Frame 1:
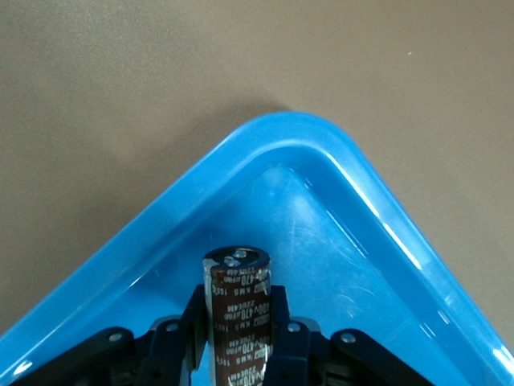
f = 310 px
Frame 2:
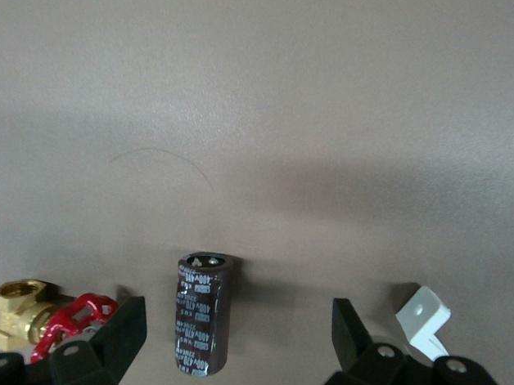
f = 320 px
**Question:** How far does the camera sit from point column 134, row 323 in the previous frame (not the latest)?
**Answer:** The camera is 160 mm from point column 134, row 323 in the previous frame (not the latest).

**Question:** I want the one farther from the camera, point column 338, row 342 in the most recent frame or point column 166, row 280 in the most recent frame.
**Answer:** Looks like point column 166, row 280 in the most recent frame.

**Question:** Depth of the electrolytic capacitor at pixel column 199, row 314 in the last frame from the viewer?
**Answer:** 166 mm, roughly.

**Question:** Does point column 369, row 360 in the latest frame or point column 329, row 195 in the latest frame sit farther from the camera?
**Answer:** My answer is point column 329, row 195 in the latest frame.

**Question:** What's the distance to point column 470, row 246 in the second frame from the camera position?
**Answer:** Roughly 174 mm from the viewpoint.

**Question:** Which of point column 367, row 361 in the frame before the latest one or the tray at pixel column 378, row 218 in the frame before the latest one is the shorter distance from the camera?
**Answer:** Should be point column 367, row 361 in the frame before the latest one.

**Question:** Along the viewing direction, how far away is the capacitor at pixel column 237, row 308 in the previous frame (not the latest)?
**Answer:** Looks like 125 mm.

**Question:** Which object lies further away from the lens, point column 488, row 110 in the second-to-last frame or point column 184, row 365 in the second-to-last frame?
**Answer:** It would be point column 488, row 110 in the second-to-last frame.

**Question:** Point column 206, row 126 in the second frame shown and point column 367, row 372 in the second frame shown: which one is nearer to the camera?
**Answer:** Point column 367, row 372 in the second frame shown is the nearer one.

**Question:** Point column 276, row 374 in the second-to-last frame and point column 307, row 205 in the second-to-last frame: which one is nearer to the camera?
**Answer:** Pretty sure it's point column 276, row 374 in the second-to-last frame.

